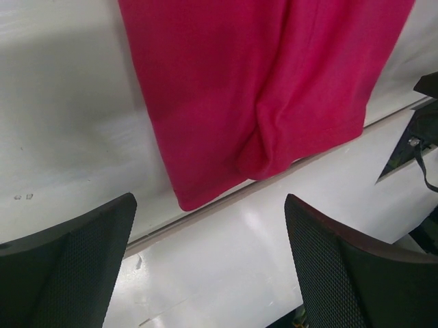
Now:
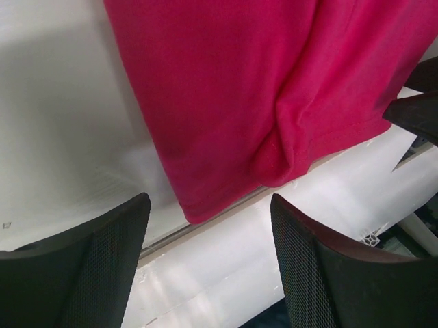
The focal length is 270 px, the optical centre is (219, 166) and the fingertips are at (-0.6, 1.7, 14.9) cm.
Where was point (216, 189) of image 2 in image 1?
[206, 179]
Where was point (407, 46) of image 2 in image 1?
[367, 60]
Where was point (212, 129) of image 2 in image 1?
[203, 124]
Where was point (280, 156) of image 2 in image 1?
[261, 152]
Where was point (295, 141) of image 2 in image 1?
[275, 140]
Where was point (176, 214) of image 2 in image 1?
[170, 204]
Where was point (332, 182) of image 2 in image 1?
[316, 186]
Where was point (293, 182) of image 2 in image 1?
[277, 182]
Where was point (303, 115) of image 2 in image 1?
[280, 117]
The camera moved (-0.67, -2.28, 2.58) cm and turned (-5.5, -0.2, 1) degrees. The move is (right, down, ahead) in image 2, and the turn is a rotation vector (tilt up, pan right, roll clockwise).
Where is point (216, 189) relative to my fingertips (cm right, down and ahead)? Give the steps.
Same point in image 1: (206, 179)
Lens distortion: small
Corrected for the turn = (206, 179) rotated by (5.5, 0.2, -1) degrees = (207, 153)
Disparity in y = 153 - 189 = -36 px
Pixels from centre = 153 - 166 = -13 px
Depth = (focal length × move down - pixels from centre × move ahead) / disparity = (270 × (-2.28) - (-13) × 2.58) / (-36) = (-615.6 - (-33.54)) / (-36) = -582.06 / (-36) = 16.2 cm
Right of the camera = (x - centre x) × depth / focal length = (216 - 219) × 16.2 / 270 = -0.2 cm
Down from the camera = (y - centre y) × depth / focal length = (189 - 166) × 16.2 / 270 = 1.4 cm
Offset = (right, down, depth) - fingertips = (-0.2, 1.4, 16.2) - (-0.6, 1.7, 14.9) = (0.4, -0.3, 1.3) cm
Would closing now pinch that exact spot? maybe
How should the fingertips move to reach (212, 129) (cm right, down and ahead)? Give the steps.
Same point in image 1: (203, 124)
Lens distortion: small
Corrected for the turn = (203, 124) rotated by (5.5, 0.2, -1) degrees = (203, 97)
Disparity in y = 97 - 129 = -32 px
Pixels from centre = 97 - 166 = -69 px
Depth = (focal length × move down - pixels from centre × move ahead) / disparity = (270 × (-2.28) - (-69) × 2.58) / (-32) = (-615.6 - (-178.02)) / (-32) = -437.58 / (-32) = 13.7 cm
Right of the camera = (x - centre x) × depth / focal length = (212 - 219) × 13.7 / 270 = -0.4 cm
Down from the camera = (y - centre y) × depth / focal length = (129 - 166) × 13.7 / 270 = -1.9 cm
Offset = (right, down, depth) - fingertips = (-0.4, -1.9, 13.7) - (-0.6, 1.7, 14.9) = (0.2, -3.6, -1.2) cm
Would closing now pinch that exact spot? no
